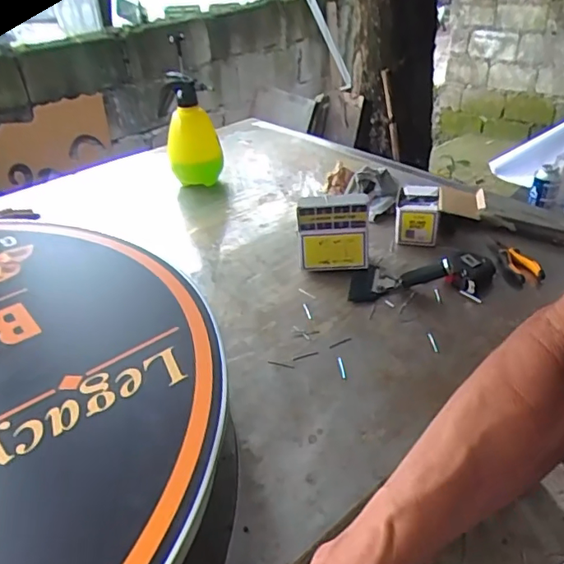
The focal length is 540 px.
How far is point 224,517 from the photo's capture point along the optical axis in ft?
1.968

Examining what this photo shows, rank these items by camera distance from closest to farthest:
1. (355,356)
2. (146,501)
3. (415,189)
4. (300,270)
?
(146,501)
(355,356)
(300,270)
(415,189)

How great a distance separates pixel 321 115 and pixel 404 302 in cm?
162.2

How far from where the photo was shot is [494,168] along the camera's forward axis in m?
1.834

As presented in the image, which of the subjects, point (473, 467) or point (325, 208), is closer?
point (473, 467)

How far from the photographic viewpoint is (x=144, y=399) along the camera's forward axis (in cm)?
55.7

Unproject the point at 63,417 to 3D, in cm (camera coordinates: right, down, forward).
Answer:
(-22.0, 13.6, 54.4)

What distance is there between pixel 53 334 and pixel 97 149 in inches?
63.91

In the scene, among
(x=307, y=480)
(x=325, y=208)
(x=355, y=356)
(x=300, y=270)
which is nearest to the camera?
(x=307, y=480)

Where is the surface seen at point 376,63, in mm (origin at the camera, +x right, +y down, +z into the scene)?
(416, -965, 2385)

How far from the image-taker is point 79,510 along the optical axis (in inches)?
17.98

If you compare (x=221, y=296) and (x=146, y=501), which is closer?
(x=146, y=501)

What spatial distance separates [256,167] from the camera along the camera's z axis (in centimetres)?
147.6

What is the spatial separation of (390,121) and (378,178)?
1168 millimetres

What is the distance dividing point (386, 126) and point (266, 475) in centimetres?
197.0

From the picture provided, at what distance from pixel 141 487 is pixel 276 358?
0.392 meters

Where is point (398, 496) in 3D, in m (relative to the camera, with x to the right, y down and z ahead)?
(0.072, 0.132, 0.332)

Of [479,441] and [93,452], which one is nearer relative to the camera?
[479,441]

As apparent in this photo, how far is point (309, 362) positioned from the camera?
828 mm

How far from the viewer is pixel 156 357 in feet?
1.997

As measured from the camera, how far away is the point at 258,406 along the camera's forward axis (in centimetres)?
76.1

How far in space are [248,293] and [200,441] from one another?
19.74 inches

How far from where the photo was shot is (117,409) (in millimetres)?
548
